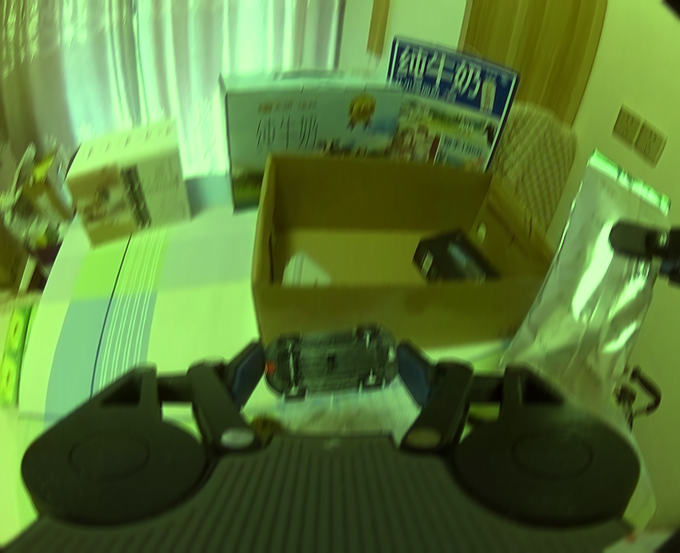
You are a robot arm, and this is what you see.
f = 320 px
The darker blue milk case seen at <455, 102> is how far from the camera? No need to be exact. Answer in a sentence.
The depth is 461 mm.
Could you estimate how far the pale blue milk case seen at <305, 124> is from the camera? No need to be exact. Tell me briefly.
Somewhere near 420 mm.
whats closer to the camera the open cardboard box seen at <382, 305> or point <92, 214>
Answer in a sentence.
Pretty sure it's the open cardboard box seen at <382, 305>.
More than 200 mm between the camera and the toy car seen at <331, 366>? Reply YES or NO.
NO
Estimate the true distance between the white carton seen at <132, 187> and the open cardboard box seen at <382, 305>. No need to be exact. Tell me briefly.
approx 374 mm
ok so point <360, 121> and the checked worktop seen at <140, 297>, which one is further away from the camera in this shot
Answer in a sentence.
I'd go with point <360, 121>.
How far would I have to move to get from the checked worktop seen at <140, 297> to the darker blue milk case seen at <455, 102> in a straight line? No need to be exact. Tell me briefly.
573 mm
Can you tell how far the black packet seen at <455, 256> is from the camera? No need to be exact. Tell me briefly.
Roughly 403 mm.
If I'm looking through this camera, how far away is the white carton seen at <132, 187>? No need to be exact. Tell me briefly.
Looks like 375 mm.
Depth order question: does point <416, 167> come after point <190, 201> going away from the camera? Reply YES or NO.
NO
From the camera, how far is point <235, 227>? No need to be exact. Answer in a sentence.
I'd estimate 464 mm.
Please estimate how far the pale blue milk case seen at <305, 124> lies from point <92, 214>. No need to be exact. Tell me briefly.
Close to 344 mm.
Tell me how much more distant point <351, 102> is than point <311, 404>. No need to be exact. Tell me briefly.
Roughly 117 mm farther from the camera.
